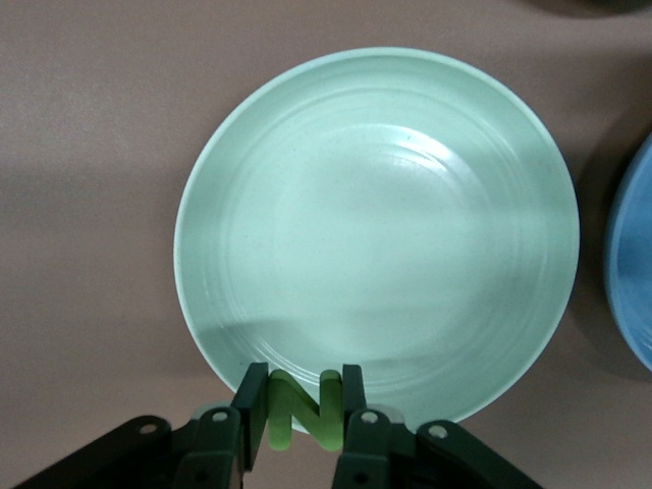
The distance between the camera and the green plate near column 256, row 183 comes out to 0.196m.
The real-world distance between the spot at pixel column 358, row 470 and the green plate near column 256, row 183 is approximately 0.143m.
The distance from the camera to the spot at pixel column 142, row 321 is 0.219m.
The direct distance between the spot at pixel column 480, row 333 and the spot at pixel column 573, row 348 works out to 0.069m.
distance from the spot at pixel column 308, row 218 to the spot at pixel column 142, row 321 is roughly 0.110m
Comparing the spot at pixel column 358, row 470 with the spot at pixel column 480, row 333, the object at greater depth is the spot at pixel column 480, row 333.
